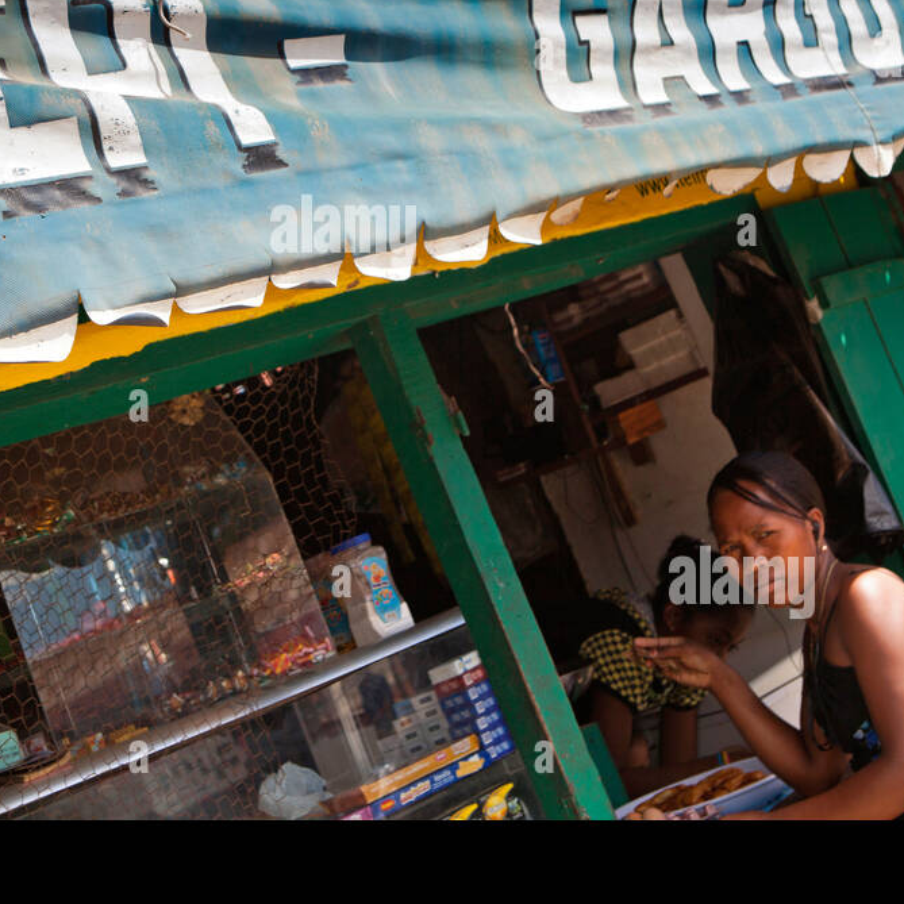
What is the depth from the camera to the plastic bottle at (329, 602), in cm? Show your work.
Edges: (316, 555), (348, 651)
Actual span parallel to the image plane ≈ 32.0 cm
Span in the image = sqrt((348 - 316)^2 + (651 - 555)^2) = 101 px
Focal length ≈ 1210 px
Distance from the camera = focal length * actual span / span in the image = 1210 * 32.0 / 101 = 383.4 cm
